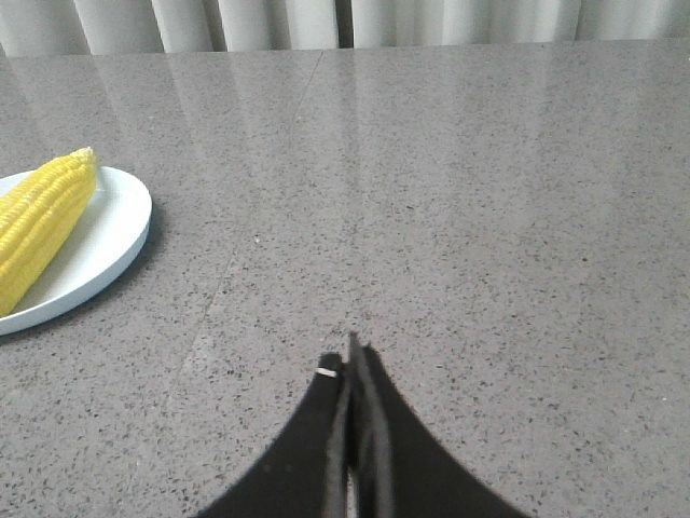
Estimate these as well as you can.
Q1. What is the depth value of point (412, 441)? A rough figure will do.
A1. Around 0.08 m.

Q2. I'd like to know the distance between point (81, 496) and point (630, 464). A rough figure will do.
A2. Around 0.25 m.

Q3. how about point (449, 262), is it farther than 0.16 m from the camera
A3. Yes.

